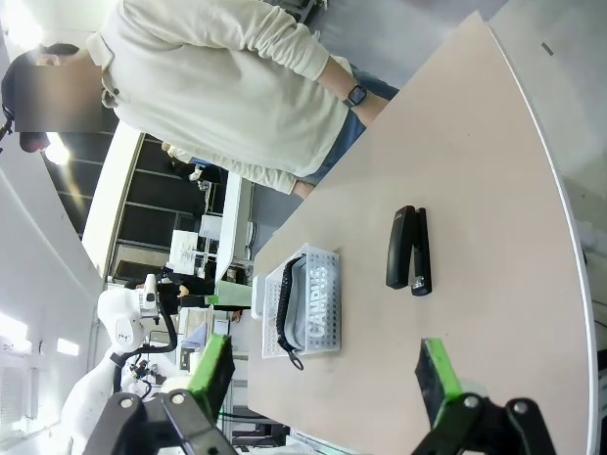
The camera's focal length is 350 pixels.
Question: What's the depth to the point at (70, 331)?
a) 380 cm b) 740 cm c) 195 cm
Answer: a

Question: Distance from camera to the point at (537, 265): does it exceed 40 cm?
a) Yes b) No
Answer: b

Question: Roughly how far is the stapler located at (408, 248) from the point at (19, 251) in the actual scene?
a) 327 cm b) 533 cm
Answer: a

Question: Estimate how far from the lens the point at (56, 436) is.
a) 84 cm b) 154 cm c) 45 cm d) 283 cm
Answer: d

